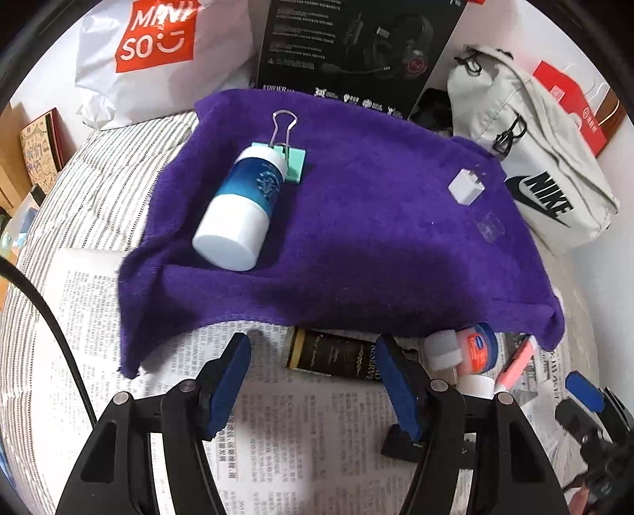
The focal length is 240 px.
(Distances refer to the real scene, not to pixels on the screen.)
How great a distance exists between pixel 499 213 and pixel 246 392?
309 mm

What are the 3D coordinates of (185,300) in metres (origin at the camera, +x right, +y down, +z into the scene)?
(-0.058, 0.011, 0.100)

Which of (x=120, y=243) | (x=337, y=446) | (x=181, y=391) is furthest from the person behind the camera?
(x=120, y=243)

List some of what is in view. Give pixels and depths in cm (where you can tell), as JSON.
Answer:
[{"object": "black headset box", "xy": [356, 52]}, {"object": "blue-and-white bottle", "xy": [242, 205], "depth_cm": 11.5}, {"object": "clear cap", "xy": [491, 227]}, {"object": "white Nike bag", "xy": [534, 158]}, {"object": "purple towel", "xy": [356, 221], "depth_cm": 17.1}, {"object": "Miniso bag", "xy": [157, 52]}]

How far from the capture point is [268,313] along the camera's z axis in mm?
116

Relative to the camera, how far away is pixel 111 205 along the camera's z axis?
14.2 centimetres

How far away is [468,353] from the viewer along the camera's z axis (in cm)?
12.7

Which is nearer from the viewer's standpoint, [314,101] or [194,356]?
[194,356]

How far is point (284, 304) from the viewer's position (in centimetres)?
10.7

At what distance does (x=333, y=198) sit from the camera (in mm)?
177

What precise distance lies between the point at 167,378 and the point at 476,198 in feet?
1.09

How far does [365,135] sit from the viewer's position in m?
0.22

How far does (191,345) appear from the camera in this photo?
116mm

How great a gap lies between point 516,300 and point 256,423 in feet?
0.81

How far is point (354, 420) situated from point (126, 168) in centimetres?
26.9

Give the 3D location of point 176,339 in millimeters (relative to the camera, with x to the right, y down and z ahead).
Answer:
(-75, 35, 115)

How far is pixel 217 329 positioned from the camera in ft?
0.41

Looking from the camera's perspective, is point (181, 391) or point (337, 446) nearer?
point (181, 391)
